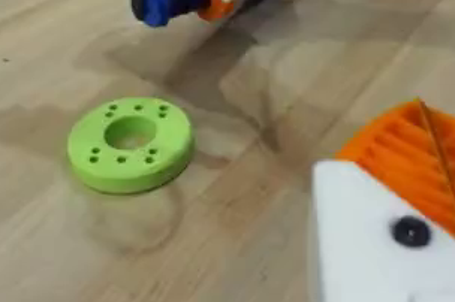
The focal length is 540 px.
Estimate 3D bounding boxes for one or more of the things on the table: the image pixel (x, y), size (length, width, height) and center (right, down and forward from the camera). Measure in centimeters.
green plastic ring: [123, 145], [8.4, 8.1, 2.0], [-6.9, -0.2, 41.3] cm

